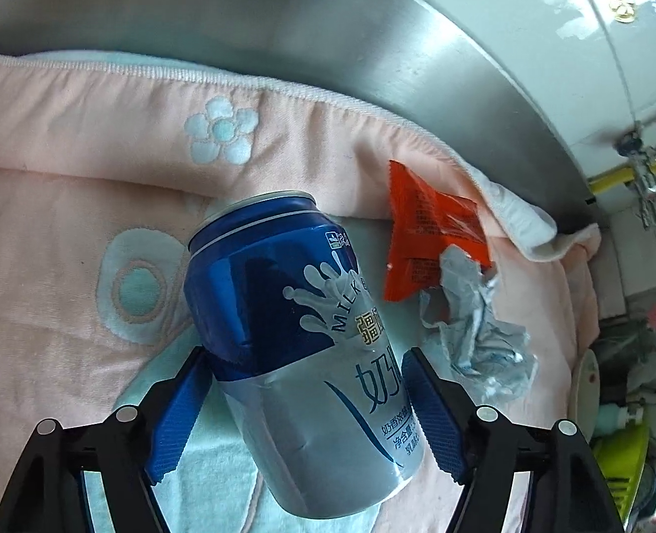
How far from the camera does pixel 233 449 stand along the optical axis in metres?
0.120

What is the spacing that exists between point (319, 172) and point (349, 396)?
123 mm

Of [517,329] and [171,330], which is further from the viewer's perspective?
[517,329]

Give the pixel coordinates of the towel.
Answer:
[32, 228]

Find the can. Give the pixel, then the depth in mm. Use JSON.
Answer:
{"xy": [301, 348], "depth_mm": 87}

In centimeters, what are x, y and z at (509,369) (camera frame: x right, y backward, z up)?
(11.3, -15.8, -6.2)

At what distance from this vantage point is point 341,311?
0.307 ft

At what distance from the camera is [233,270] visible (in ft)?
0.287

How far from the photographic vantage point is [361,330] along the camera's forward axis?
0.312ft

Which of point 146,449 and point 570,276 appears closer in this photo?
point 146,449

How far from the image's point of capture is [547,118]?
212 mm

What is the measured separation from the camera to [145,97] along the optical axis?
12.0cm

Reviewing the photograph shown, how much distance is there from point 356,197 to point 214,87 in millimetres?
106

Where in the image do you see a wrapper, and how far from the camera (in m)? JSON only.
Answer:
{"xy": [430, 233], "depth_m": 0.173}

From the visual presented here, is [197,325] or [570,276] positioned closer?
[197,325]

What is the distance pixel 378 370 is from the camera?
9.4cm

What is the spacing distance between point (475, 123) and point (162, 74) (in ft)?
0.735

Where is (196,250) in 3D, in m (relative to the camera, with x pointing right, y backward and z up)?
(-0.044, -0.097, 0.006)

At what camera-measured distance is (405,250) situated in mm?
173

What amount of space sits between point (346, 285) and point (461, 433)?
0.057 meters
